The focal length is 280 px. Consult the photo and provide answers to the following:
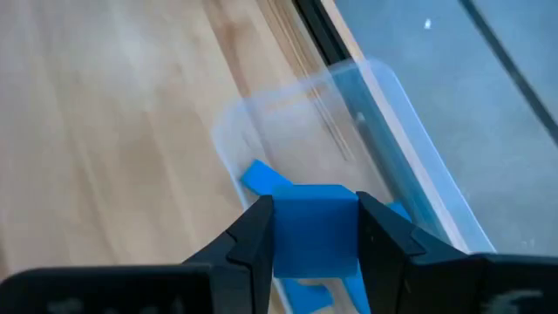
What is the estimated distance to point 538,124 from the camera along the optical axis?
1.384 m

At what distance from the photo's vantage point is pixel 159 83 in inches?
10.79

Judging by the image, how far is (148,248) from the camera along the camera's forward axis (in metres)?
0.234

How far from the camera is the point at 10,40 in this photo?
0.268m

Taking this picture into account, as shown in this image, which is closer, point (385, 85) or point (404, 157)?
point (385, 85)

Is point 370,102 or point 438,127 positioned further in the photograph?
point 438,127

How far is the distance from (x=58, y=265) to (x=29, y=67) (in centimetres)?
18.4

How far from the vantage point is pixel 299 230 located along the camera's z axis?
0.093 metres

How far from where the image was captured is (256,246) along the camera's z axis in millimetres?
67

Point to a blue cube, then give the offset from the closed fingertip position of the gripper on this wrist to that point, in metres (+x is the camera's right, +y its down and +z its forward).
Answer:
(316, 228), offset (0.000, 0.005, -0.016)

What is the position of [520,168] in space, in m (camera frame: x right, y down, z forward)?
(1.102, 0.051, 1.305)

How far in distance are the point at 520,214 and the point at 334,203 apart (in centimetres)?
156.4

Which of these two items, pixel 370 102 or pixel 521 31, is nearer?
pixel 370 102

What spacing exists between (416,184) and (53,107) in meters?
0.334

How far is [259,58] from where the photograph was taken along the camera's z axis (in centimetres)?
29.4

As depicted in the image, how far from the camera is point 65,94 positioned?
260 millimetres

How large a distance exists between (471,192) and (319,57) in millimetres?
1253

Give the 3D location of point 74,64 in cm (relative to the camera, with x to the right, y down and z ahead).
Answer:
(-20.1, -8.9, 26.9)
